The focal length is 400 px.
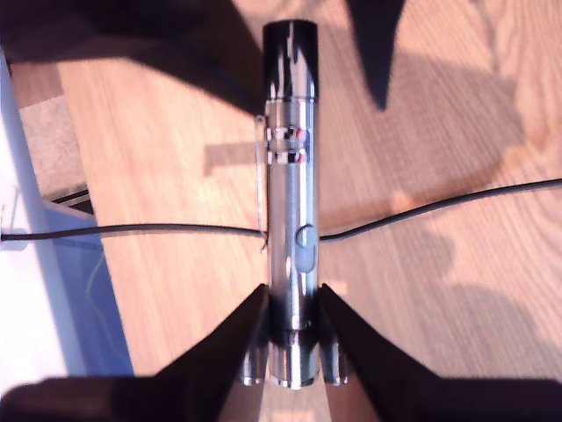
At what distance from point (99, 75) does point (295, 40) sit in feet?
0.685

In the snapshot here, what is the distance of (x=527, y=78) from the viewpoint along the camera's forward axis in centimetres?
25.5

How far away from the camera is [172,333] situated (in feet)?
0.824

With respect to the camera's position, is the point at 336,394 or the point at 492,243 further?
the point at 492,243

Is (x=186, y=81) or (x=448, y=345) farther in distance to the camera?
(x=448, y=345)

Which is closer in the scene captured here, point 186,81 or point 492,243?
point 186,81

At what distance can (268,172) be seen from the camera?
11.7 centimetres

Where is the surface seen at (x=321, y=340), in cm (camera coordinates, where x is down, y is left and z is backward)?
(3.7, -1.0, -11.4)

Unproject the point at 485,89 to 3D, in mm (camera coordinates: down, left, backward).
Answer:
(-78, -127, -256)

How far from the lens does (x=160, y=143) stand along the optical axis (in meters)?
0.262

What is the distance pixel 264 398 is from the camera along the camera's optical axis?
0.804 ft

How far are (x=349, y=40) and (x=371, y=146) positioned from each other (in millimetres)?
71

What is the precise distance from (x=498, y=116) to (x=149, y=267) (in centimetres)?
24.1

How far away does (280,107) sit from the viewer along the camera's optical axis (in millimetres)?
111

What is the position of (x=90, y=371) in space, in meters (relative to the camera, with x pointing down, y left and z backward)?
(0.107, 0.131, -0.267)

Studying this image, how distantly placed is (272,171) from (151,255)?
0.551ft

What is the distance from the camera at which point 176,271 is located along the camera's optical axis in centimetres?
25.4

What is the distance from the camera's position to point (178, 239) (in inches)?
10.08

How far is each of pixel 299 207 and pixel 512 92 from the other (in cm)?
21.1

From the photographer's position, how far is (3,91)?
0.267m

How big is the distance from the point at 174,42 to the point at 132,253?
0.606 ft
